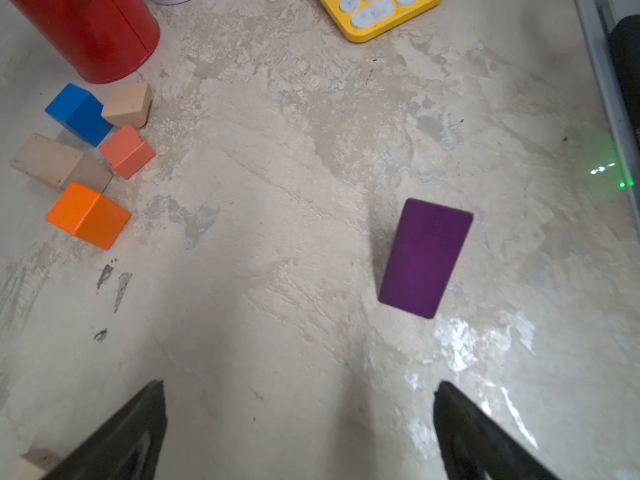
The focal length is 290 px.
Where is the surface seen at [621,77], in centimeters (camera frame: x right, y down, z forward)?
(17.8, -9.1, 18.1)

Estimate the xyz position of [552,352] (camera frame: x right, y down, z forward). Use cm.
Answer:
(10.5, 4.8, 14.0)

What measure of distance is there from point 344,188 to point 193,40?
7.93 inches

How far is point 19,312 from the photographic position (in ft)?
0.589

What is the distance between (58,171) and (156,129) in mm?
71

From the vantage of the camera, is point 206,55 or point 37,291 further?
point 206,55

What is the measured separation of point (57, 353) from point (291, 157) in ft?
0.609

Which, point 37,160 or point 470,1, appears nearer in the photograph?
point 37,160

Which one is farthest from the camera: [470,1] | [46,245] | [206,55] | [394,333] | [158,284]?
[206,55]

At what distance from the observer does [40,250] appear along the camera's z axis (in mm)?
194

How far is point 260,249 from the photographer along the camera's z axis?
0.570 ft

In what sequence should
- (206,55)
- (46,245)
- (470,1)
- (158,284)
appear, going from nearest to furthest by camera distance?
(158,284), (46,245), (470,1), (206,55)

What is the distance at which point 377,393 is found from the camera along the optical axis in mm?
142

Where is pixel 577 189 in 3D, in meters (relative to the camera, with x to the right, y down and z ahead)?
(0.137, -0.025, 0.163)

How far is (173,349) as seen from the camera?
16.0cm

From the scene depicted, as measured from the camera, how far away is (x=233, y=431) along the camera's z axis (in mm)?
143

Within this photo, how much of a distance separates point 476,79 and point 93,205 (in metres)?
0.257

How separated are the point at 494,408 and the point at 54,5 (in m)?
0.353

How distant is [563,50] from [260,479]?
0.292 m

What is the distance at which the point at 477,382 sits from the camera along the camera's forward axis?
13.9 centimetres

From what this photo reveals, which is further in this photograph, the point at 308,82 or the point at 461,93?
the point at 308,82

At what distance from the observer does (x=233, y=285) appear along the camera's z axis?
0.551 feet

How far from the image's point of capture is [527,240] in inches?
6.20
